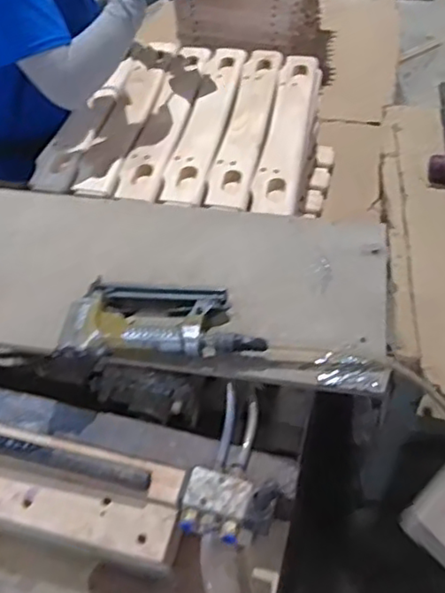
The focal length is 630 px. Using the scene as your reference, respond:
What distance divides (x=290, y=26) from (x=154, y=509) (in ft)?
3.741

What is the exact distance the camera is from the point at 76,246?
90.1cm

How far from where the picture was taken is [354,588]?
1.426m

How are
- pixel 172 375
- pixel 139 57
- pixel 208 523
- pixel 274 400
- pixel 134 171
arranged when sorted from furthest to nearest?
pixel 139 57 → pixel 134 171 → pixel 274 400 → pixel 172 375 → pixel 208 523

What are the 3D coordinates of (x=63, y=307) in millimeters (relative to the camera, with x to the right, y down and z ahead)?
(-209, 13, 828)

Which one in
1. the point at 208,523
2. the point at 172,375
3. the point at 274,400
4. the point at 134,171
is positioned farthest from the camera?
the point at 134,171

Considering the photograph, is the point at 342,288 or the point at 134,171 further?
the point at 134,171

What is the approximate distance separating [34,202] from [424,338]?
0.627 metres

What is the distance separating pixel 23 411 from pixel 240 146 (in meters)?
0.563

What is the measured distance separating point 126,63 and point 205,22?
0.284m

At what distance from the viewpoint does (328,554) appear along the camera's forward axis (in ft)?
4.735

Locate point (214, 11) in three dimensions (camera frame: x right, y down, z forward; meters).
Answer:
(-0.019, -0.667, 1.411)

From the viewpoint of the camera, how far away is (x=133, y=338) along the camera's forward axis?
76.4 centimetres

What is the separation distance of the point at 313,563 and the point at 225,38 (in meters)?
1.222

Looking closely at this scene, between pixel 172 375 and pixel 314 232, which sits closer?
pixel 172 375

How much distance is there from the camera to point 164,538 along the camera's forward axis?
2.292ft

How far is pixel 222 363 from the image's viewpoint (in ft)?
2.557

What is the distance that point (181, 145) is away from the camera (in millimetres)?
1083

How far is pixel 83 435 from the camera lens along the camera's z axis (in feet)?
2.512

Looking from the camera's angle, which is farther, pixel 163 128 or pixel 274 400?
pixel 163 128

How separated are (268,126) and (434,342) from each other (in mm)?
475

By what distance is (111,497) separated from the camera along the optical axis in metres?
0.730

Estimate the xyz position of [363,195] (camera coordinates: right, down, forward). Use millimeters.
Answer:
(301, -217, 1323)
